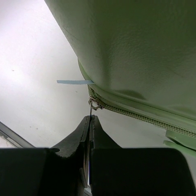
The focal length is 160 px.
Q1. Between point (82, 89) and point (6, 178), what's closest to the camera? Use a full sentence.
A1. In this photo, of point (82, 89) and point (6, 178), the one closer to the camera is point (6, 178).

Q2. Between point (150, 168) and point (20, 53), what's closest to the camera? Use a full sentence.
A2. In this photo, of point (150, 168) and point (20, 53), the one closer to the camera is point (150, 168).

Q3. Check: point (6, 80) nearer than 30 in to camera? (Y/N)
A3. Y.

